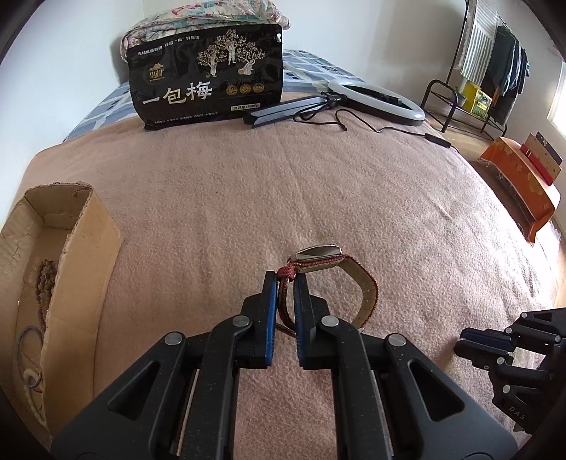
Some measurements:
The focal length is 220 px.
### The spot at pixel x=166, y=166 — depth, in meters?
0.230 m

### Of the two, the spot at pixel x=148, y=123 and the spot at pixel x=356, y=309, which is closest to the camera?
the spot at pixel x=356, y=309

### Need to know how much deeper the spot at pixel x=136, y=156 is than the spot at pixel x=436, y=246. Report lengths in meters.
0.055 m

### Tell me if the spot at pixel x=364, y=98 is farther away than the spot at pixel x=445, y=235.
yes

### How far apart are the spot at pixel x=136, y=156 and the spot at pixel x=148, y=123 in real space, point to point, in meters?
0.084 m

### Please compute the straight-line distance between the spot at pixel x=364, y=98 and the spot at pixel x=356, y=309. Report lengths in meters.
0.399 m

